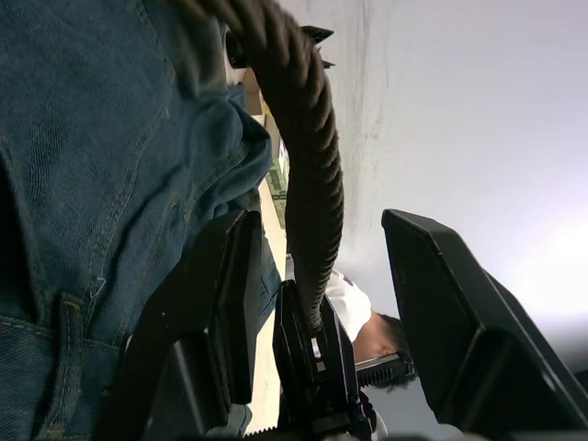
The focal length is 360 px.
Prompt: Looking at this photo, is the spot at pixel column 139, row 43 or the spot at pixel column 241, row 136 farther from where the picture was taken?
Response: The spot at pixel column 241, row 136

Prompt: How far away does the spot at pixel column 156, row 111 sit from the point where this was shot?
Response: 24.1 cm

Prompt: Estimate how far from the lens the spot at pixel column 139, row 260 is.
Response: 21.5 cm

